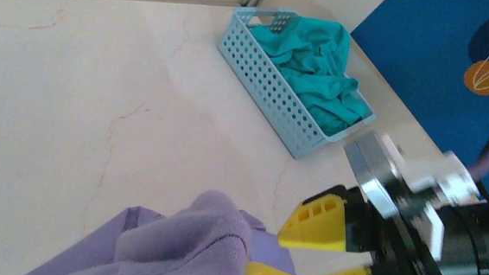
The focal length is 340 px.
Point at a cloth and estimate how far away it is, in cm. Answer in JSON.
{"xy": [309, 51], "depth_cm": 65.0}
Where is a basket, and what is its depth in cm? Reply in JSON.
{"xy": [271, 92], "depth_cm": 59.2}
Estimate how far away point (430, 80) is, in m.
0.637
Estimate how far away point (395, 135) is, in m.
0.708
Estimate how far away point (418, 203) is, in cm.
19.4
